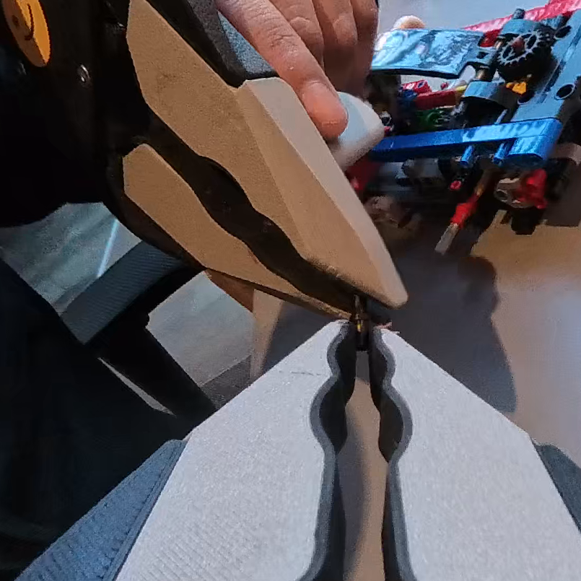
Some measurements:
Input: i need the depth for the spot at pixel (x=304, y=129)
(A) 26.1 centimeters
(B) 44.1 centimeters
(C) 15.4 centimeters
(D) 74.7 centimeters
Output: (C)
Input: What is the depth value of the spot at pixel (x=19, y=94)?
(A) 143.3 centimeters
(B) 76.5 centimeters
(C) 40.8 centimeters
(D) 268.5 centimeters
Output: (C)
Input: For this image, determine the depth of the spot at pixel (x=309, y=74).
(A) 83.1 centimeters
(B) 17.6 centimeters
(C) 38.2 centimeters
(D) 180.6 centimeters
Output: (B)
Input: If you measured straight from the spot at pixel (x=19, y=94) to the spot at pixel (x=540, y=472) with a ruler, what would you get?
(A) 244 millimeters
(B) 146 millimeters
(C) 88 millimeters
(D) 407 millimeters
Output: (D)
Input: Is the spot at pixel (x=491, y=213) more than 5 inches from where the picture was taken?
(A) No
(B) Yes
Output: (B)
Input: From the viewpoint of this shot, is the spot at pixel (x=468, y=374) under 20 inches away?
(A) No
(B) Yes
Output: (B)
